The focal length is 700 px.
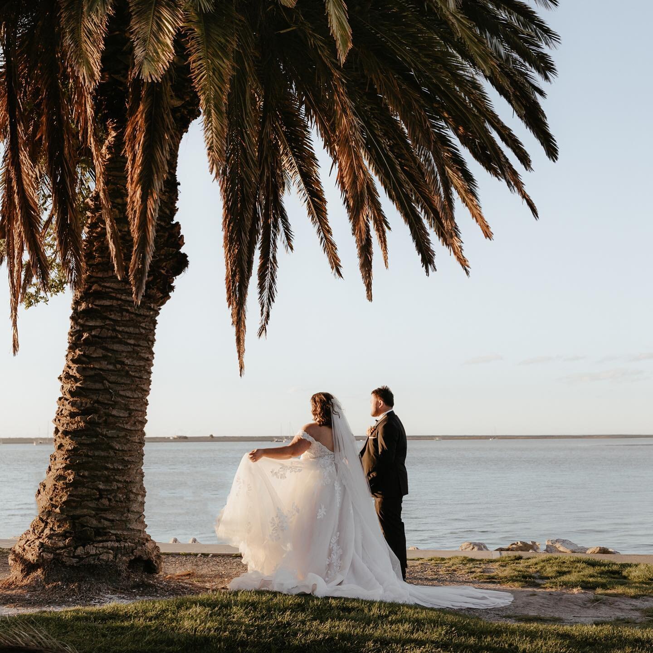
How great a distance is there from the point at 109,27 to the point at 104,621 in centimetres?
534

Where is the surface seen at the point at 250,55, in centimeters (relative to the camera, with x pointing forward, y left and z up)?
(711, 77, 275)

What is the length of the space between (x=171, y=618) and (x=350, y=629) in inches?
51.7

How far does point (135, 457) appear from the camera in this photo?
23.7 feet

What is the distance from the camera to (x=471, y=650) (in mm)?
4656

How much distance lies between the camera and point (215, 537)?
17922 millimetres

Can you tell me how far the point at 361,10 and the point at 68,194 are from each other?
141 inches

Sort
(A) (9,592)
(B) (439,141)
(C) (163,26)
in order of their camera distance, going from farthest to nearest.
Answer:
(B) (439,141), (A) (9,592), (C) (163,26)

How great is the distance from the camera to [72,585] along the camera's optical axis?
6594mm

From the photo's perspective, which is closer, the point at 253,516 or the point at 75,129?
the point at 253,516

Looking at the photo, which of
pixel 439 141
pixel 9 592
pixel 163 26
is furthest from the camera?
pixel 439 141

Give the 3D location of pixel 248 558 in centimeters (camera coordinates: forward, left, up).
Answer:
(704, 78, -233)

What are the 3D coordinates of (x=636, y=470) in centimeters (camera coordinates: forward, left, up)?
(5616, -2480, -1152)

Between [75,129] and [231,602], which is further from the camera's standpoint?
[75,129]

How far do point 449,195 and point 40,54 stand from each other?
4.52 m

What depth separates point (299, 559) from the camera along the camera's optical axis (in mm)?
6836

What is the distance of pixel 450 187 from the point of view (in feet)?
25.9

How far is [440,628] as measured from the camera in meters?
5.09

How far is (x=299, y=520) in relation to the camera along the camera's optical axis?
22.9ft

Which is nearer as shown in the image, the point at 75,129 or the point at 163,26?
the point at 163,26

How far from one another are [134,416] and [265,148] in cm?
348

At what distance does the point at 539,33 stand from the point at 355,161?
12.0ft

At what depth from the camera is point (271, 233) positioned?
936 centimetres
